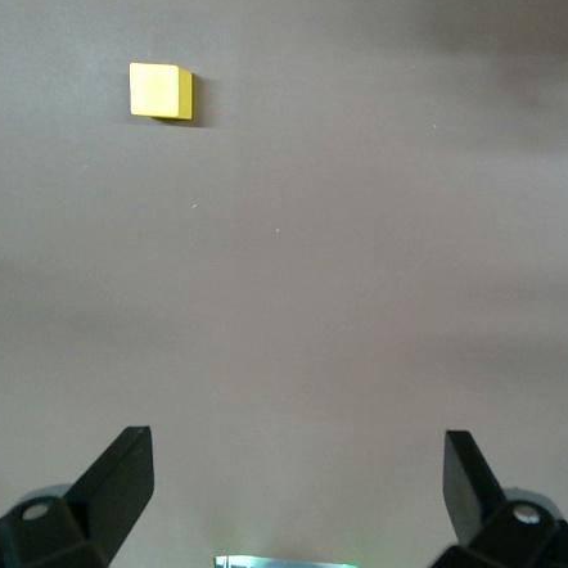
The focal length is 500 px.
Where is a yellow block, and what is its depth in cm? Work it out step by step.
Location: (159, 86)
Edges: (130, 91), (192, 91)
Span in the image = 192 - 130 = 62 px
Real span ≈ 6.1 cm
Distance = focal length * real span / span in the image = 500 * 6.1 / 62 = 49.2 cm
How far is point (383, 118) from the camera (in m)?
0.541
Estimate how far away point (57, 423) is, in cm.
63.1
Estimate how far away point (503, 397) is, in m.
0.607
